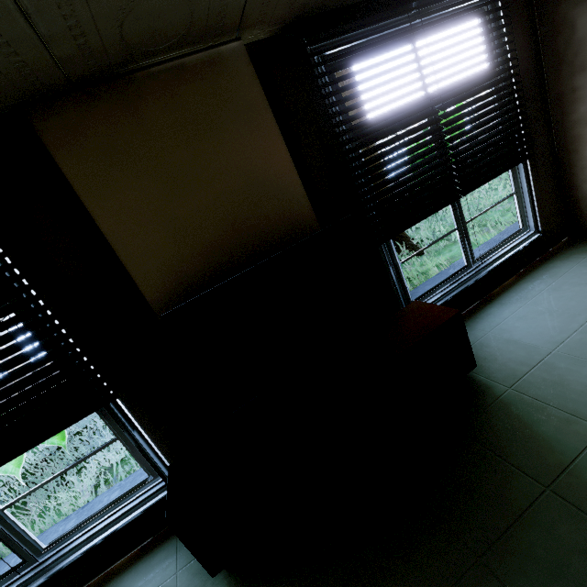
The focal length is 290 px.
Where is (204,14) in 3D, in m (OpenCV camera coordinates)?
(-0.46, -1.45, 1.53)

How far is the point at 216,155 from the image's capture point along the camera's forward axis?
191cm

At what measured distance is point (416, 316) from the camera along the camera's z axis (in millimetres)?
2258

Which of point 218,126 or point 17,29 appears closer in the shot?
point 17,29

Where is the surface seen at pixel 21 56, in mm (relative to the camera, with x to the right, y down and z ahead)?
(-1170, -1020, 1263)

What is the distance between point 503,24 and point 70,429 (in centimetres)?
876

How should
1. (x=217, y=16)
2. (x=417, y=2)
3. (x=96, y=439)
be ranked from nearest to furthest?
(x=217, y=16) → (x=417, y=2) → (x=96, y=439)

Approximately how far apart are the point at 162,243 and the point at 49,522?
3.96m

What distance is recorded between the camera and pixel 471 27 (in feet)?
8.30

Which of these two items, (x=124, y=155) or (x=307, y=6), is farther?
(x=307, y=6)

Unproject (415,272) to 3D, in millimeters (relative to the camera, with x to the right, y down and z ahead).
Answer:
(2057, -349, 4969)

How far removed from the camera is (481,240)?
5.32 m

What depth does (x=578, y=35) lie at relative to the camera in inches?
106

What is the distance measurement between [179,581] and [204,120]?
2916 mm

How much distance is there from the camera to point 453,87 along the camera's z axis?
8.68 feet

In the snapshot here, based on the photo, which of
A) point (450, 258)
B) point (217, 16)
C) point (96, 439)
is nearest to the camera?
point (217, 16)

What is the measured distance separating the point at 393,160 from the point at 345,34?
37.6 inches

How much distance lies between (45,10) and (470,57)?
3.05 metres

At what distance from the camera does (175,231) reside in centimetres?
189

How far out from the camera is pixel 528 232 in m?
3.26

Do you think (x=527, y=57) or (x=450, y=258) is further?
(x=450, y=258)

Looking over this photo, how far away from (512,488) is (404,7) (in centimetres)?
335

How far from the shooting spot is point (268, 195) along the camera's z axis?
2.06 m
